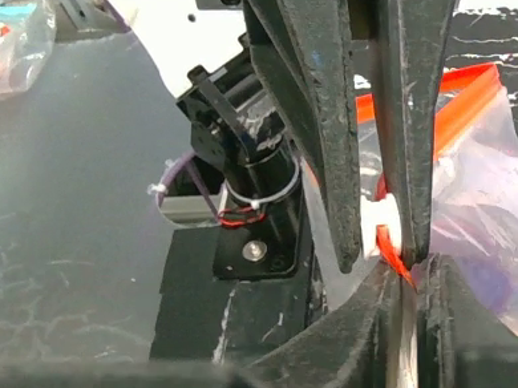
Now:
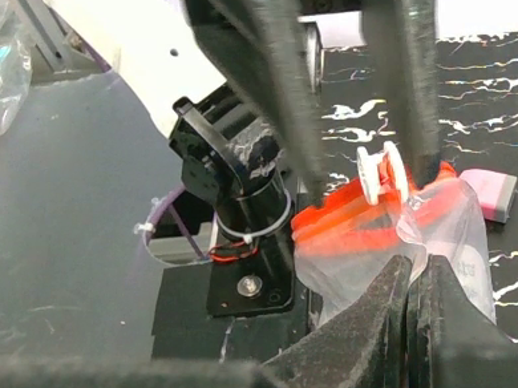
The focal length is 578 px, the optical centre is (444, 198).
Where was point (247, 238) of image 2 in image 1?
[254, 204]
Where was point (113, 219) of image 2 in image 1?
[128, 179]
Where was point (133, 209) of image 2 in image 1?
[147, 170]
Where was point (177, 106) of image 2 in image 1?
[191, 75]
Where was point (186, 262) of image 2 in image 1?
[197, 223]
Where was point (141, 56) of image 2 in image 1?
[159, 19]
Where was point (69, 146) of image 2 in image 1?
[89, 105]
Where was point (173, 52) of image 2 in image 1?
[191, 17]
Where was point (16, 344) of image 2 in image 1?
[33, 295]
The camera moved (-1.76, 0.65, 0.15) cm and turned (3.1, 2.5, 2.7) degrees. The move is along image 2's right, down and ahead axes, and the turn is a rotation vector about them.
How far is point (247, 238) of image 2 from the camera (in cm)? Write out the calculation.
In image 1: (254, 204)
Lens distortion: small
With the camera's turn undone = (254, 204) rotated by (-3.1, -2.5, -2.7) degrees = (226, 245)
Shift in x = 226 - 247 = -21 px
Pixels from centre = 226 - 444 = -218 px
Depth = (focal length * move right - pixels from centre * move ahead) / shift = (578 * (-1.76) - (-218) * 0.15) / (-21) = (-1017.28 - (-32.7)) / (-21) = -984.58 / (-21) = 46.9 cm
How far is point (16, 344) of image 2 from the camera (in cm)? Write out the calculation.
In image 1: (33, 295)
Lens distortion: too large to triangulate
Depth ~ 44.9 cm
